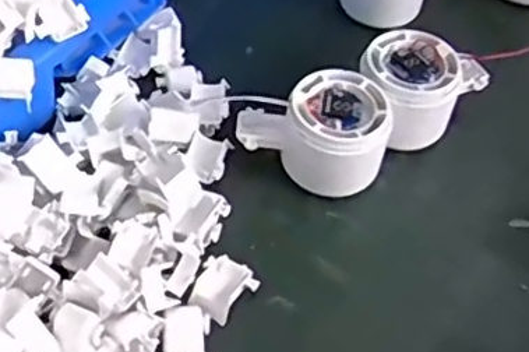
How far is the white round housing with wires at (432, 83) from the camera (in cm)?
48.8
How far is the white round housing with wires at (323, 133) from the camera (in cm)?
46.1
